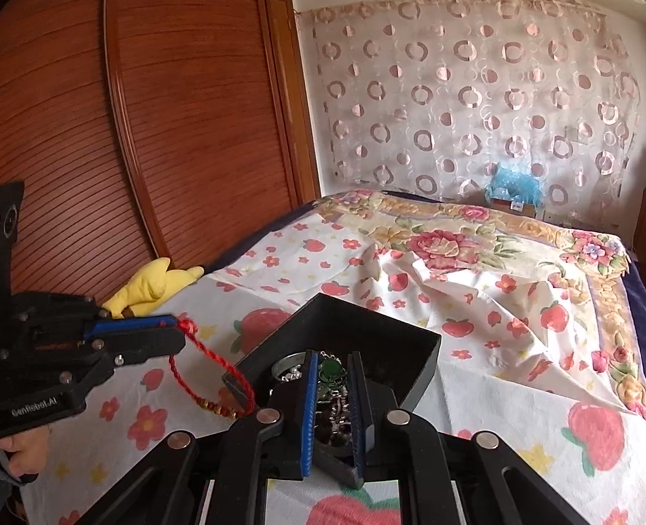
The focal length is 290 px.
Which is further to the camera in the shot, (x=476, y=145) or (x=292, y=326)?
(x=476, y=145)

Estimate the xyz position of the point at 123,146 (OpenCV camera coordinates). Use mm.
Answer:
(-578, -351, 642)

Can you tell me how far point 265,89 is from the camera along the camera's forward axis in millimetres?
1044

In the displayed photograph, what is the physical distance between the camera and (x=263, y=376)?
9.20 inches

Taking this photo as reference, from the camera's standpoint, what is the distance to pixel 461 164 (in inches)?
65.27

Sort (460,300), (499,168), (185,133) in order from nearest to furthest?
1. (460,300)
2. (185,133)
3. (499,168)

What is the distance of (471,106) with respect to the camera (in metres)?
1.42

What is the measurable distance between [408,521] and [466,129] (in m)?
1.95

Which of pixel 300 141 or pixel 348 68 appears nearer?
pixel 348 68

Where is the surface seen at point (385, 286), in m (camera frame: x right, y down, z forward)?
(0.169, 0.065, 0.769)

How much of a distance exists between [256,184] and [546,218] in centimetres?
169.5

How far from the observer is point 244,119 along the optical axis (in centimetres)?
100.6

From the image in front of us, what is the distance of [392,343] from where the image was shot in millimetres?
231

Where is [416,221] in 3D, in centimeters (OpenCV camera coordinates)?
(38.3, -17.5, 114.4)

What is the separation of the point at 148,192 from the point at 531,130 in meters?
1.95

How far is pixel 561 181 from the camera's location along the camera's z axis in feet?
4.18

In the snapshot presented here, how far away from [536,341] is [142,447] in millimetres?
638

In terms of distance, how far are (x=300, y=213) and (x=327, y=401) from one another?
108.1cm

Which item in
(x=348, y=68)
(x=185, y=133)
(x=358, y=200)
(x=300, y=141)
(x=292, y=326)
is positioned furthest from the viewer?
(x=300, y=141)

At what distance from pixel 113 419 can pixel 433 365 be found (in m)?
0.34

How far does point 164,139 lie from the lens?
0.76 m

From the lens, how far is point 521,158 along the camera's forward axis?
55.62 inches

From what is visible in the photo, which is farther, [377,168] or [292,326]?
[377,168]
